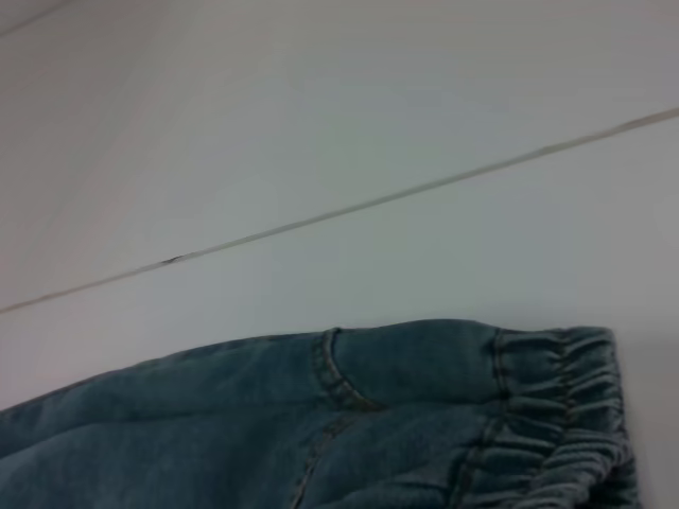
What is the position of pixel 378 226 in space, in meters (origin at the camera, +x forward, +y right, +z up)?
(0.367, 0.018, 0.017)

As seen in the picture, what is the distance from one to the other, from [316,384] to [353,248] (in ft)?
0.335

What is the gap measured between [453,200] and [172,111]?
326 millimetres

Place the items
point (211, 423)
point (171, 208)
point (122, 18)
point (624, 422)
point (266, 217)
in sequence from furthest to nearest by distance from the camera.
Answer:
point (122, 18)
point (171, 208)
point (266, 217)
point (211, 423)
point (624, 422)

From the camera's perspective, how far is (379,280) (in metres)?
0.341

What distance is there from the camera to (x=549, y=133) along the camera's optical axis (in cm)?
35.4

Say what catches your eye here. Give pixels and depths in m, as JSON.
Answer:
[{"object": "shorts", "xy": [266, 425], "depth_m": 0.287}]

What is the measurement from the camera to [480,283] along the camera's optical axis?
0.310m

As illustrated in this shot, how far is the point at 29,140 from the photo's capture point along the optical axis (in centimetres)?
68.3

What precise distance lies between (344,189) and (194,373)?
5.84 inches

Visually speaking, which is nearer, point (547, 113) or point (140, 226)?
point (547, 113)

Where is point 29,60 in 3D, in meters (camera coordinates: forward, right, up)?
(0.859, -0.419, 0.259)

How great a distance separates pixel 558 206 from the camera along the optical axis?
1.047 feet

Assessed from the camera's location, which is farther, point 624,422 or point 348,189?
point 348,189

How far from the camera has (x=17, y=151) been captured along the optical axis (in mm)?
680

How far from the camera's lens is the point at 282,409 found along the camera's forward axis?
0.289 metres

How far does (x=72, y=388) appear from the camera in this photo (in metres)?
0.370

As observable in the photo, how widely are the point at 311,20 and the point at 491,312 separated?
372 millimetres
